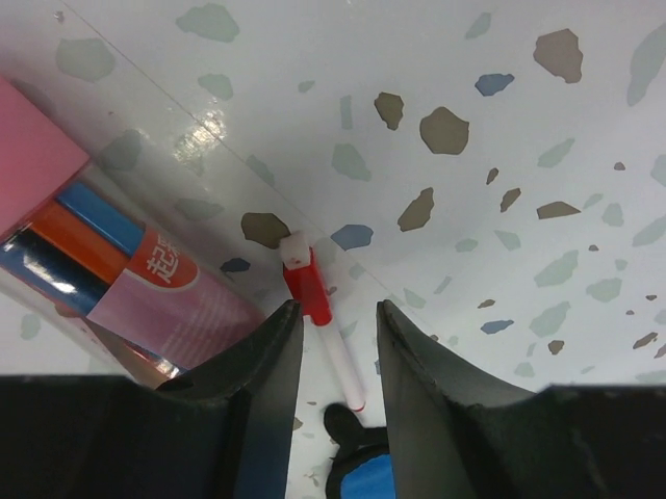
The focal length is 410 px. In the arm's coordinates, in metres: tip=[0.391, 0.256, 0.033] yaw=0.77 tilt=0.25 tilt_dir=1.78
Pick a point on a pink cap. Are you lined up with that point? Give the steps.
Pink cap: pixel (40, 158)
Going straight down, the gripper lands at: (331, 270)
Offset right in the picture ≈ -0.074 m
Offset up in the picture ≈ 0.065 m
Picture right, in the arm's axes = (cos(yaw), sin(yaw)) = (cos(0.77), sin(0.77)) = (0.718, 0.696)
Picture up, in the arm's axes = (-sin(yaw), cos(yaw)) = (-0.696, 0.718)
Move = offset right × picture right + offset up × picture up = -0.074 × (0.718, 0.696) + 0.065 × (-0.696, 0.718) = (-0.098, -0.005) m
Target = tip + move = (0.391, 0.256) + (-0.098, -0.005) = (0.293, 0.251) m
Distance to move = √((-0.098)² + (-0.005)²) = 0.098 m
Lined up (within 0.02 m)? 0.098 ≥ 0.02, so no
